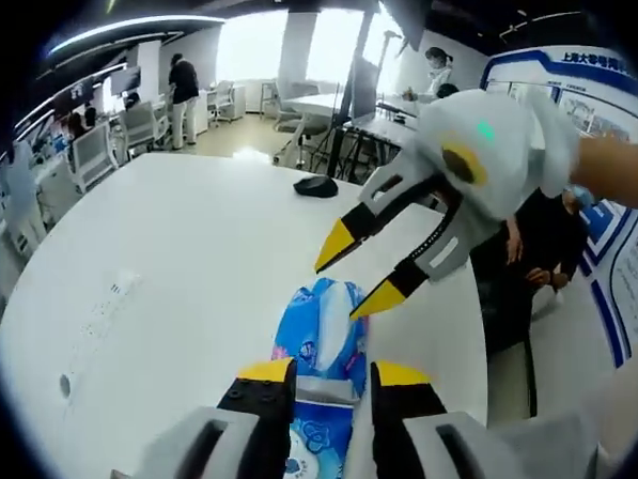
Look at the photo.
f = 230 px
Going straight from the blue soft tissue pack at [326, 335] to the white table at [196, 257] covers 252 millimeters.
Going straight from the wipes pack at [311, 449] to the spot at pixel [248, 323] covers 171 millimeters.
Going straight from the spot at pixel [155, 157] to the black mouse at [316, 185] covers 650 millimeters.
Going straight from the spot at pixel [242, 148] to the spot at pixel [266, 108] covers 1696 millimeters.
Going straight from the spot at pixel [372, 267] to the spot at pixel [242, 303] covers 208 millimeters.
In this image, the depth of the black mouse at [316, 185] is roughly 489 millimeters.
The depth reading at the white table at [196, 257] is 330 millimeters.
